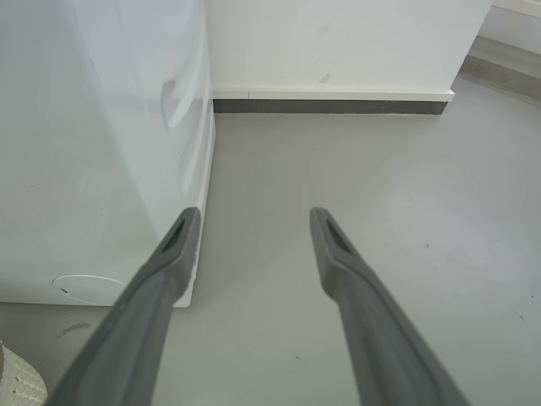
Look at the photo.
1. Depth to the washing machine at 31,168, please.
~19.1 centimeters
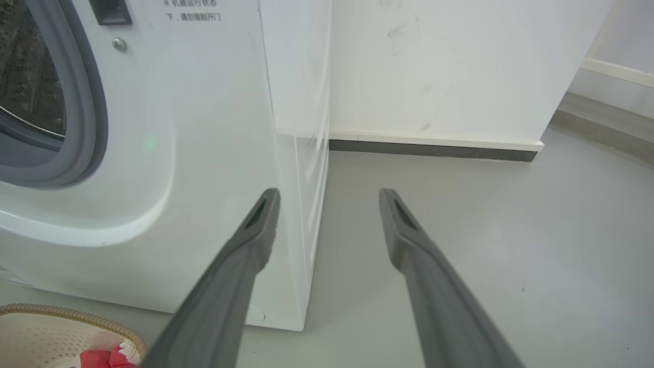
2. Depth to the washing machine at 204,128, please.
~17.5 centimeters
